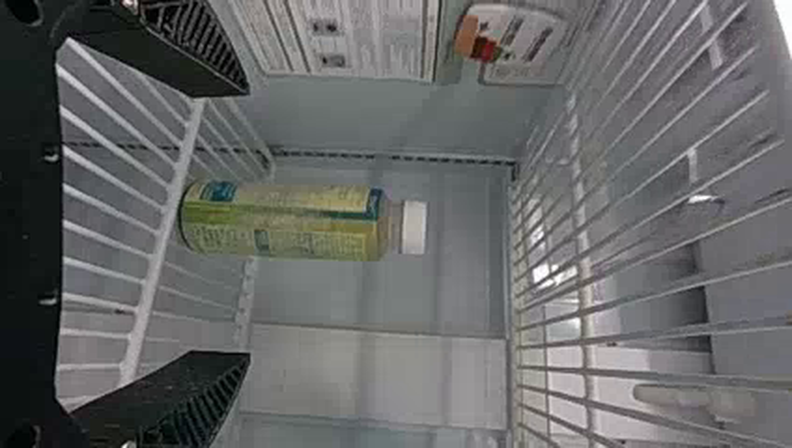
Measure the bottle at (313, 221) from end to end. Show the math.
True span ≈ 17.3 cm
Edge pixels: (179, 217), (424, 225)
Span in the image = √((424 - 179)² + (225 - 217)²) = 245 px
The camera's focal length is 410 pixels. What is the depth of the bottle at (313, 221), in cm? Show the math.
Depth = focal length · true span / span in the image = 410 · 17.3 / 245 = 29.0 cm
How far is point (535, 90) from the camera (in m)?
0.334
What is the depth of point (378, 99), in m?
0.362
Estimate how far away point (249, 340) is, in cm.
41.9
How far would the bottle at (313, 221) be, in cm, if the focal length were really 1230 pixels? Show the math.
Depth = focal length · true span / span in the image = 1230 · 17.3 / 245 = 86.9 cm
